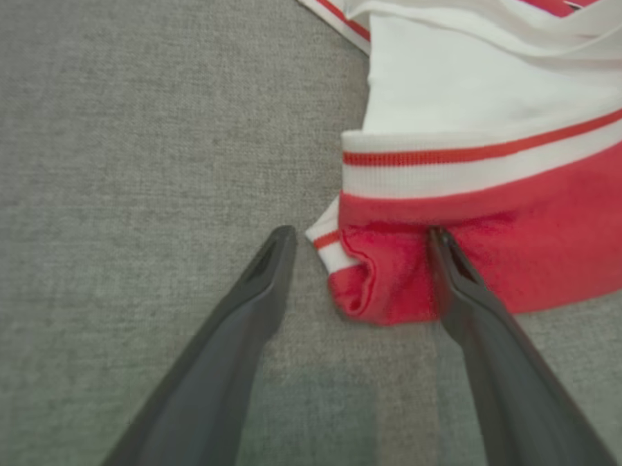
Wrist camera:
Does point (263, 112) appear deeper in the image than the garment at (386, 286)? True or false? True.
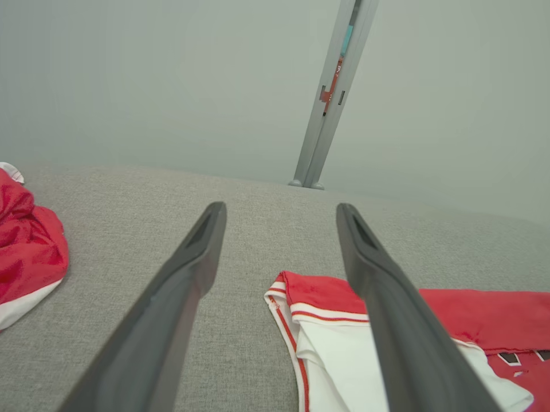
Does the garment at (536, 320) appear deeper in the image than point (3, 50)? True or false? False.
